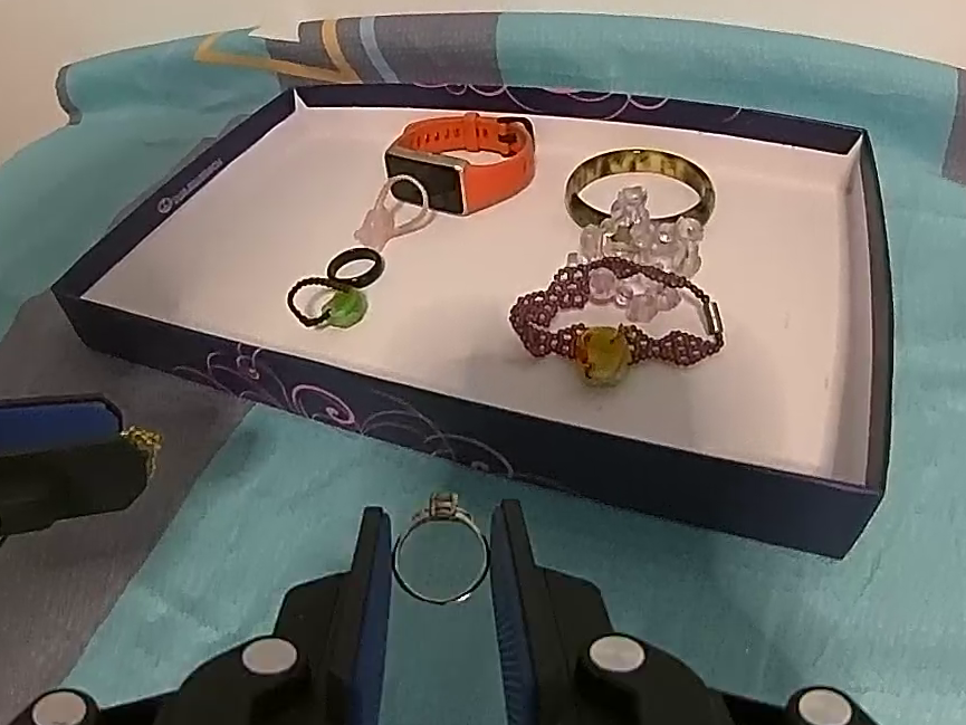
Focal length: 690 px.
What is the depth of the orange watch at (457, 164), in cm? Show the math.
Physical size ≈ 6.3 cm
Opposite edges: (385, 164), (534, 164)
Size in pixels = 534 − 385 = 149 px
Depth = focal length × physical size / size in pixels = 690 × 6.3 / 149 = 29.2 cm
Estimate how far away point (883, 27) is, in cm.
26.4
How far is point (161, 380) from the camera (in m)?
0.247
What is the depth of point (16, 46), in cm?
57.6
